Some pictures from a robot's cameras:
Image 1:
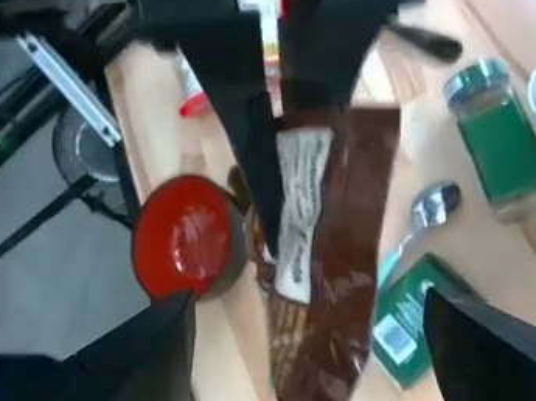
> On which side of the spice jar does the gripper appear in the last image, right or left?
left
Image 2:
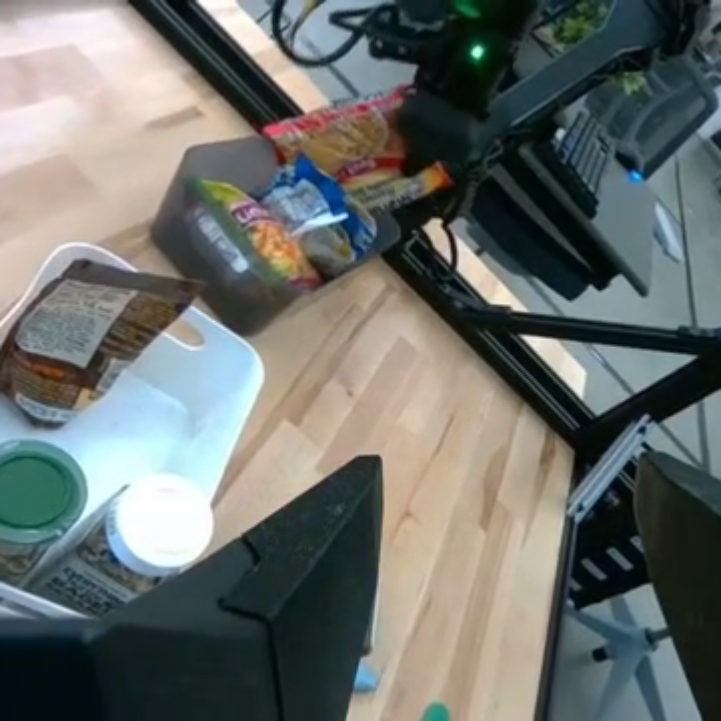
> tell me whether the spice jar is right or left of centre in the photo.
left
